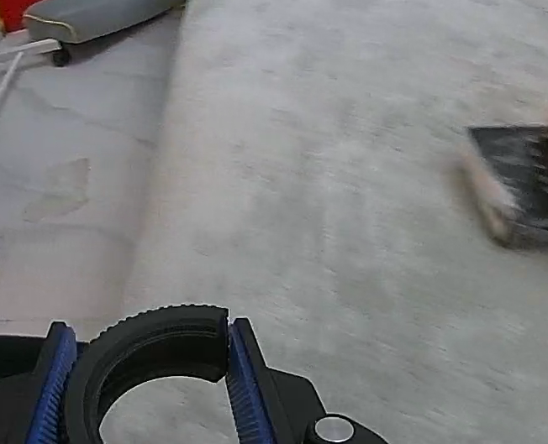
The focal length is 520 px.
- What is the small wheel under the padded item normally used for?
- Rolling it across the floor
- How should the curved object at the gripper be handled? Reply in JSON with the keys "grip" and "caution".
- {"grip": "hold it firmly but gently by its rim", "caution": "avoid squeezing hard enough to bend it"}
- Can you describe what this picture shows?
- A gripper with ridged pads is at a curved black object above a pale, mottled surface, with a blurry dark object on the right and a padded grey item in the top left corner.
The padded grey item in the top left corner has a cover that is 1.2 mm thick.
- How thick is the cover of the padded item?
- The cover of the padded item is 1.2 mm thick.
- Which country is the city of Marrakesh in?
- Morocco
- So how far away from us is the spot at 13,347 in this picture? Answer in meters. Round it. Return JSON.
- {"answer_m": 0.37}
